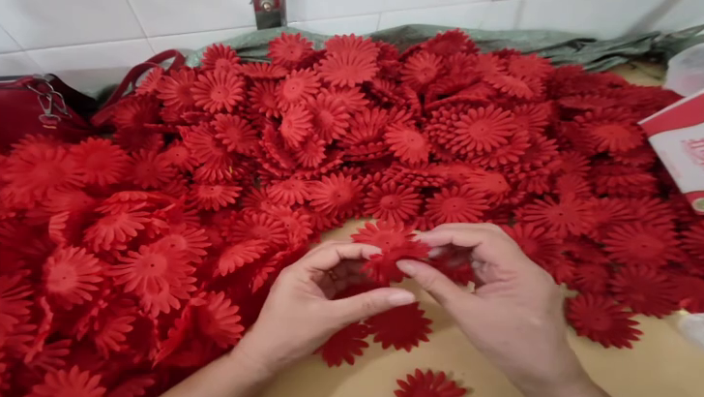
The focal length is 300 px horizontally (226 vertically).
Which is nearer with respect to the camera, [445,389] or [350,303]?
[350,303]

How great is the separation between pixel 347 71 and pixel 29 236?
0.356m

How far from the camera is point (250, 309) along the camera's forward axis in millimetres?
239

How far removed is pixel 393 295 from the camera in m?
0.204

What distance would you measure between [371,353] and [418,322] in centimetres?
5.5

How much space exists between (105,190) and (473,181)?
36.1cm

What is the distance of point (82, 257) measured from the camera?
19.3 centimetres

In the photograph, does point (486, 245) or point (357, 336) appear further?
point (357, 336)

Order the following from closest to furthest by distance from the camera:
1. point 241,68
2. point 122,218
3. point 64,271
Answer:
point 64,271
point 122,218
point 241,68

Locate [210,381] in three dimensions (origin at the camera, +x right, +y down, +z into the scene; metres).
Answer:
(-0.096, 0.167, 0.186)

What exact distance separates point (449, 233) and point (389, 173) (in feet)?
0.365

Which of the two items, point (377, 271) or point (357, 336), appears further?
point (357, 336)

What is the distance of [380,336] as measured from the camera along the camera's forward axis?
26.8 centimetres

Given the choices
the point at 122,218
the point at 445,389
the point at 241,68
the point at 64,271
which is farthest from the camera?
the point at 241,68

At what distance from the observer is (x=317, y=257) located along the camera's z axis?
23.8cm

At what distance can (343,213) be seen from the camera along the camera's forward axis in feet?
1.053

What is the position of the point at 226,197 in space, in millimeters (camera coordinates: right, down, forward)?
(-131, -2, 302)

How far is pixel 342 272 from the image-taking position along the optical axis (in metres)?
0.267

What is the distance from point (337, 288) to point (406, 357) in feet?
0.303

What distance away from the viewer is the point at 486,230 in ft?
0.768

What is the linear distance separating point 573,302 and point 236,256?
12.13 inches

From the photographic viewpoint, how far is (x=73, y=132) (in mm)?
300

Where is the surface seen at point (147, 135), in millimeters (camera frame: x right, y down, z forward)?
(-246, -102, 333)
